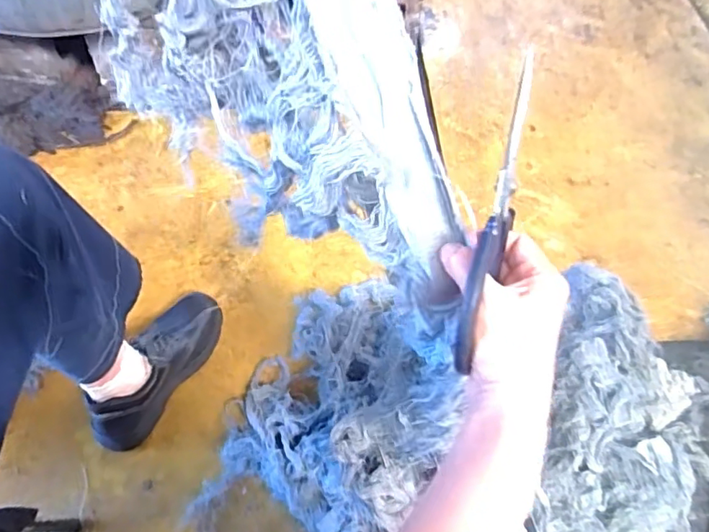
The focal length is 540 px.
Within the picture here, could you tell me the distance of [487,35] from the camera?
1.378 m

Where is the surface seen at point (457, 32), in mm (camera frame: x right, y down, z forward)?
(267, -608, 1416)

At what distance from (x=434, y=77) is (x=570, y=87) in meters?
0.340

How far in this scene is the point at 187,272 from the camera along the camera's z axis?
99.0cm

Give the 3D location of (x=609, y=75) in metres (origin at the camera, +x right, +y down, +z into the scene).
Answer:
(0.628, -0.470, 1.341)

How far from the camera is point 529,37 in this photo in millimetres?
1379

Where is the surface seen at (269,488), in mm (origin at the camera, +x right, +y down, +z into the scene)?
(-119, 313, 767)

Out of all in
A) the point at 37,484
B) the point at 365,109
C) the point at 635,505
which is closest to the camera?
the point at 365,109

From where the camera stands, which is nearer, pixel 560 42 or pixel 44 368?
pixel 44 368

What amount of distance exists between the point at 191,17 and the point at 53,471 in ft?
2.200

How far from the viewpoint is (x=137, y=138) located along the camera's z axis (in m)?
1.152

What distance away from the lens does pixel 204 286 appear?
97.3cm

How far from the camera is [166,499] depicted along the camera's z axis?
763 millimetres

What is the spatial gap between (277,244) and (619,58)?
1.015 meters

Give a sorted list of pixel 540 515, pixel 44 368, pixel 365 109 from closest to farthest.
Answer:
pixel 365 109 < pixel 540 515 < pixel 44 368

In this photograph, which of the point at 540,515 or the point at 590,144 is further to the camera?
the point at 590,144

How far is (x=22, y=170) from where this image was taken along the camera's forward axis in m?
0.498

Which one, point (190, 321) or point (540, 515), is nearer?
point (540, 515)

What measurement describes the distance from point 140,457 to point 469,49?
3.808 feet

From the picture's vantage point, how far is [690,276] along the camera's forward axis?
1.034m

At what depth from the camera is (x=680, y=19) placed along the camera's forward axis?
59.04 inches

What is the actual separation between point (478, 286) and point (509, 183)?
6.6 cm

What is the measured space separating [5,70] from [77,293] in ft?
2.956
